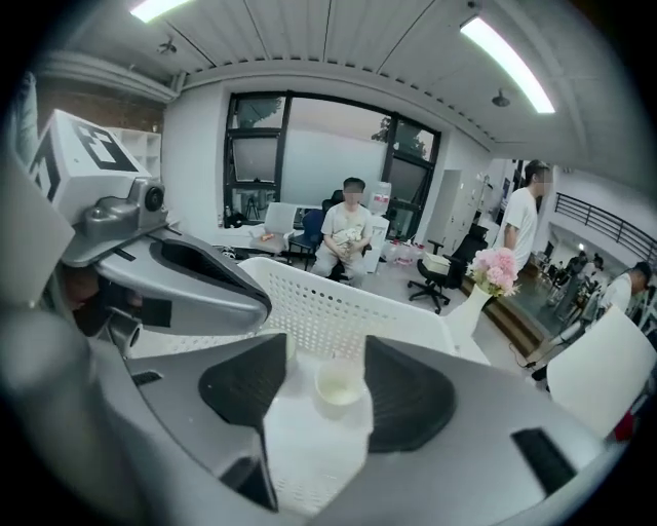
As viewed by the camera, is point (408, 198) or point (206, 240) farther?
point (408, 198)

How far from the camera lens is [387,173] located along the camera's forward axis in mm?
2281

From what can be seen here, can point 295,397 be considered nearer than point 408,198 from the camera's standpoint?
Yes

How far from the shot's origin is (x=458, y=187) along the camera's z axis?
5.815 feet

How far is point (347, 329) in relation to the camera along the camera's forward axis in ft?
0.88

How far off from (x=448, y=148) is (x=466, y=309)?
3.00 metres

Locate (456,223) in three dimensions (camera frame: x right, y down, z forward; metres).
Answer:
(2.027, -0.597, 2.013)

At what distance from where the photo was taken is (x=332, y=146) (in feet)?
6.82

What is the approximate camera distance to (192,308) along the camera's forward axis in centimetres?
6.2

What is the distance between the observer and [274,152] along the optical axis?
2.07 m

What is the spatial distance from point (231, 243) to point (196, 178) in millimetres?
1160

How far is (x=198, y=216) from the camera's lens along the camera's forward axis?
1.97 m

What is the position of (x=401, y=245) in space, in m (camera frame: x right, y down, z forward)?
(1.208, -0.265, 2.398)

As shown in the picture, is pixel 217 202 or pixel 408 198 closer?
pixel 217 202

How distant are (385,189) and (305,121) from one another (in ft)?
5.27

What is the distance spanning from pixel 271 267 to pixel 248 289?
0.19 metres

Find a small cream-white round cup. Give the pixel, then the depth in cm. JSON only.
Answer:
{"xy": [339, 383], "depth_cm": 27.8}

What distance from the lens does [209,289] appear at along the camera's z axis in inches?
2.92
